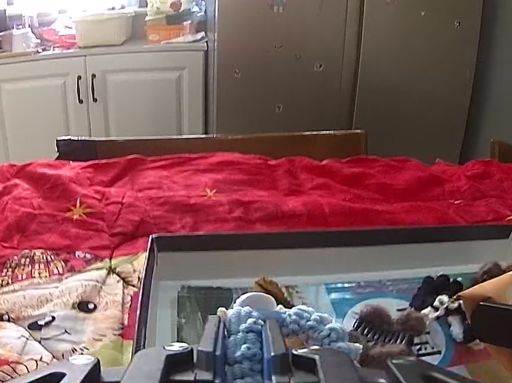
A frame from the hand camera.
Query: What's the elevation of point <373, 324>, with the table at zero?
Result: Approx. 3.4 cm.
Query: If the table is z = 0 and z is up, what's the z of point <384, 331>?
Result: Approx. 3.5 cm.
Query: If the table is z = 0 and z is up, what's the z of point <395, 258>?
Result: Approx. 1.5 cm.
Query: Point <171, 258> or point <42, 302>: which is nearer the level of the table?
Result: Point <42, 302>.
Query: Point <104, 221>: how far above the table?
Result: Approx. 0.0 cm.
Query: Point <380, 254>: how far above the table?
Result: Approx. 1.8 cm.
